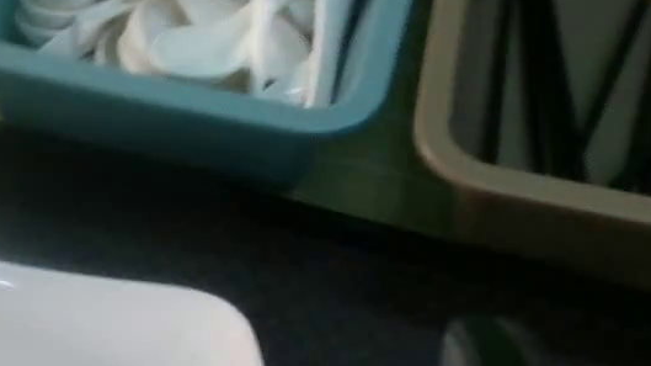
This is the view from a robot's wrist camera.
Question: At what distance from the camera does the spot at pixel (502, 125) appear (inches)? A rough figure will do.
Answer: 24

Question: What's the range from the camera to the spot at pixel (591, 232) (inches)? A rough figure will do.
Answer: 19

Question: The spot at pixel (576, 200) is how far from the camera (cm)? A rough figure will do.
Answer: 47

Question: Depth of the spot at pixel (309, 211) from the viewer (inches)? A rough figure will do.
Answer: 22

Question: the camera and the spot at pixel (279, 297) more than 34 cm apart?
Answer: Yes

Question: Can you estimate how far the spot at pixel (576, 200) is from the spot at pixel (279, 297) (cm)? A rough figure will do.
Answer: 15

